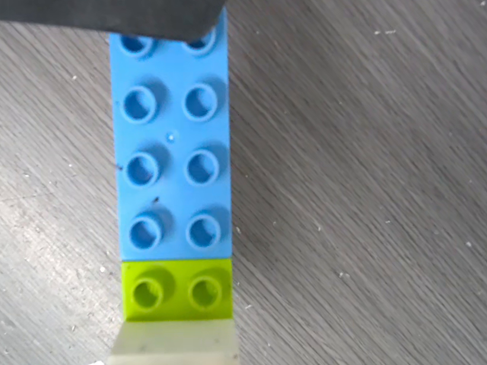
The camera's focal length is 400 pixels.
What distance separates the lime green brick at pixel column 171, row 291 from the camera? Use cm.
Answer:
Depth: 10.6 cm.
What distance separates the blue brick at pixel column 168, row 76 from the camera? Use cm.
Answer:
Depth: 10.0 cm.
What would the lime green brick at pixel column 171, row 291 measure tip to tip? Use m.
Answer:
Looks like 0.029 m.
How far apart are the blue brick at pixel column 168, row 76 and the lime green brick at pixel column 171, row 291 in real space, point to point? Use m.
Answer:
roughly 0.052 m
